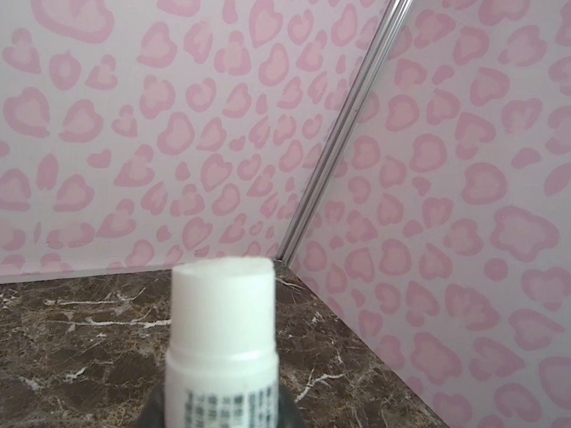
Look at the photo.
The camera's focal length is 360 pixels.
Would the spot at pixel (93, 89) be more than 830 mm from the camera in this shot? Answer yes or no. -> no
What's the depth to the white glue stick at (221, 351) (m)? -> roughly 0.071 m
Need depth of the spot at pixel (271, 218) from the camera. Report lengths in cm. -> roughly 88.0 cm
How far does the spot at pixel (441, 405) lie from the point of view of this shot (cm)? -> roughly 75.5 cm
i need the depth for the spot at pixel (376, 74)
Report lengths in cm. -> roughly 83.6 cm
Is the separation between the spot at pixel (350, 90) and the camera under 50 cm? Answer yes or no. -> no
